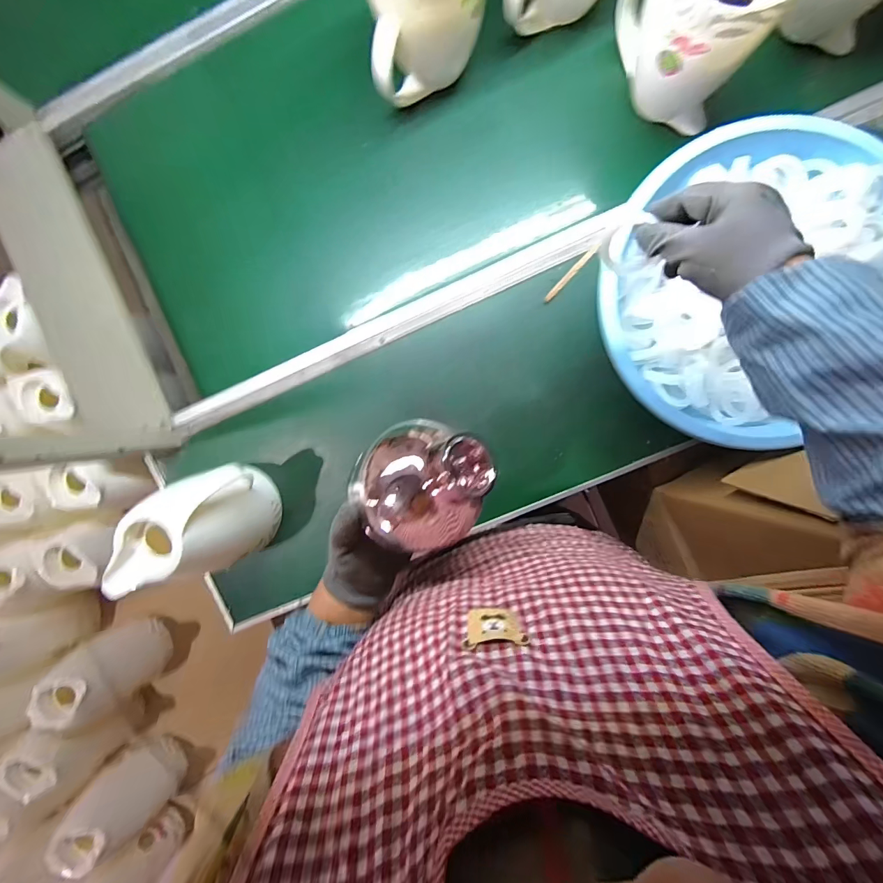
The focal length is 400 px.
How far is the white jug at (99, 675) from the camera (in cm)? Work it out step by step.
Edges: (30, 727), (167, 626)
Physical size ≈ 33.9 cm
Size in the image = √((167 − 30)² + (727 − 626)²) = 170 px
Distance = focal length × physical size / size in the image = 400 × 33.9 / 170 = 79.8 cm
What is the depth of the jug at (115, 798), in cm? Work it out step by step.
Edges: (50, 872), (180, 743)
Physical size ≈ 36.8 cm
Size in the image = √((180 − 50)² + (872 − 743)²) = 183 px
Distance = focal length × physical size / size in the image = 400 × 36.8 / 183 = 80.4 cm
